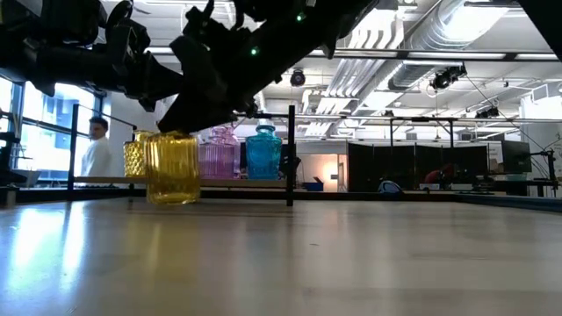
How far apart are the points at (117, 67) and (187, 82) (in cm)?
11.3
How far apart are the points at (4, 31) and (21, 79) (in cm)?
7.2
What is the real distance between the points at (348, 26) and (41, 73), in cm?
41.8
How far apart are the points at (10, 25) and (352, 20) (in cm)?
43.9
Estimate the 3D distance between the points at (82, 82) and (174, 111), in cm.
20.2
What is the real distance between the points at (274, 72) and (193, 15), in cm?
10.0
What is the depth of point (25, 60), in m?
0.394
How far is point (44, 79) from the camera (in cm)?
40.3
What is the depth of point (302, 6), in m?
0.300
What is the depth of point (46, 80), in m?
0.409
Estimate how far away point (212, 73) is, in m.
0.241
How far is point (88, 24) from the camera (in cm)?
42.1
